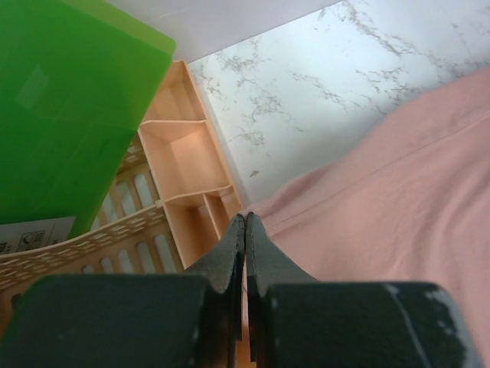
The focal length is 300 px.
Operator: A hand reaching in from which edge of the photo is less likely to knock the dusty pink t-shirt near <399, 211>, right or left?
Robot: left
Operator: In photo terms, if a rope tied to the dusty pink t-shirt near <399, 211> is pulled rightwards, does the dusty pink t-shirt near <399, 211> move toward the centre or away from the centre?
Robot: away from the centre
